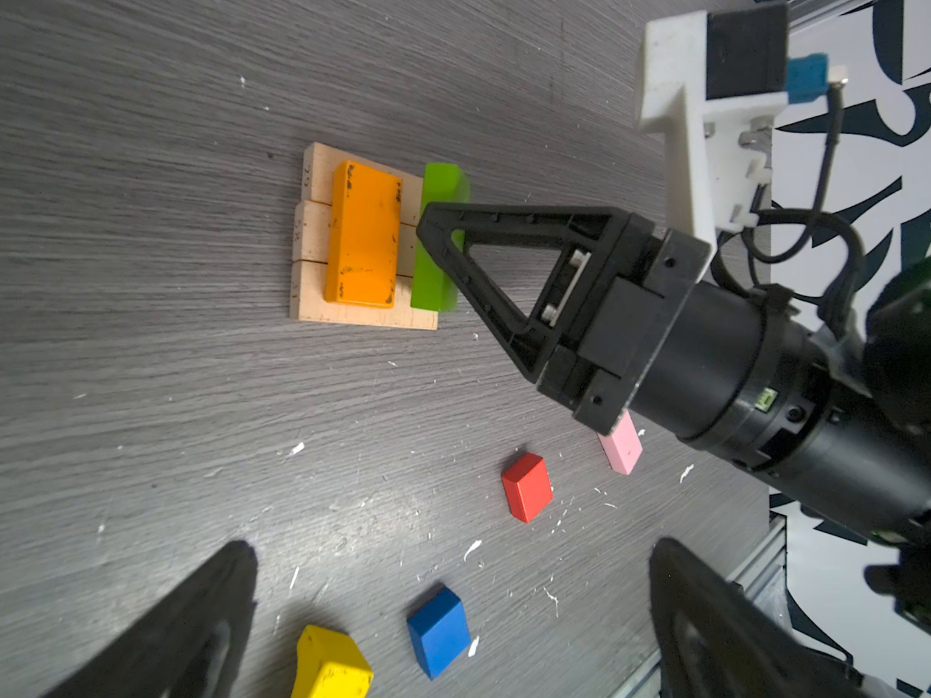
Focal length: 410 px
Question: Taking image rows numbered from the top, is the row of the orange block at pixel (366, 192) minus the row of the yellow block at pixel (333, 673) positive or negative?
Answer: negative

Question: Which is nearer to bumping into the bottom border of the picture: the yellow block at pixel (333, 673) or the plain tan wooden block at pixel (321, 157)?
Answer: the yellow block

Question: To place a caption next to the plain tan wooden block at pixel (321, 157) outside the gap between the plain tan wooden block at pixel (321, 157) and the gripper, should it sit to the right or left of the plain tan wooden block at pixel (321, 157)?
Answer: left

